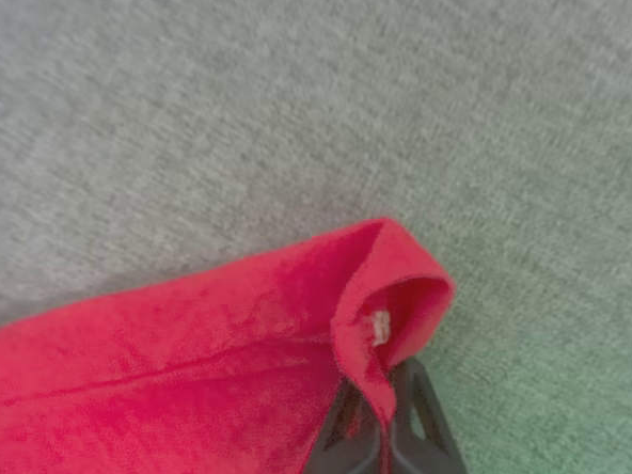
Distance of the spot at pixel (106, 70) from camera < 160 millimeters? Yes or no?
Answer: yes
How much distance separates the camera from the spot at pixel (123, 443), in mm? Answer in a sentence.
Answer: In this image, the depth of the spot at pixel (123, 443) is roughly 104 millimeters.
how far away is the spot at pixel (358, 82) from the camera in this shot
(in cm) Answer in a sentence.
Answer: The z-distance from the camera to the spot at pixel (358, 82) is 10.1 centimeters.
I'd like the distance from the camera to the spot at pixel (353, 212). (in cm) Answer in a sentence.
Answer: Looking through the camera, the spot at pixel (353, 212) is about 10.0 centimeters away.
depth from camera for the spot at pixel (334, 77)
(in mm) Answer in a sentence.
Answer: The distance from the camera to the spot at pixel (334, 77) is 101 millimeters.
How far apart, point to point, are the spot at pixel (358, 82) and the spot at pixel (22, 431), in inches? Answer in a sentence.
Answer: Taking depth into account, the spot at pixel (358, 82) and the spot at pixel (22, 431) are 3.6 inches apart.
